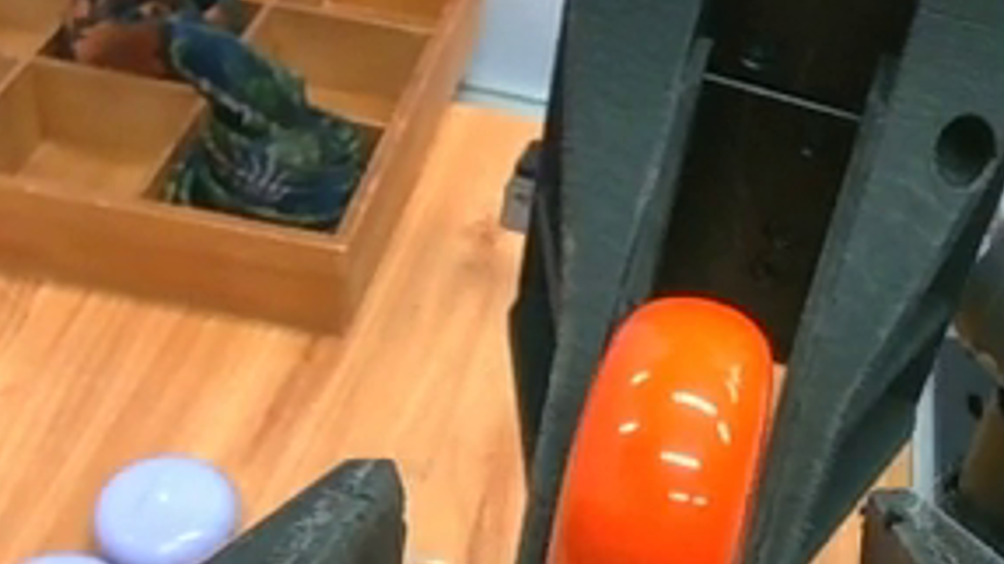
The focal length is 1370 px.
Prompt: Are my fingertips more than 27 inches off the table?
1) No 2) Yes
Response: 1) No

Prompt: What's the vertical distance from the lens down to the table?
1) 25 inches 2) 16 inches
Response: 2) 16 inches

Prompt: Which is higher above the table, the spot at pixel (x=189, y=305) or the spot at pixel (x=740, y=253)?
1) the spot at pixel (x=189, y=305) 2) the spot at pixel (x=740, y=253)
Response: 2) the spot at pixel (x=740, y=253)

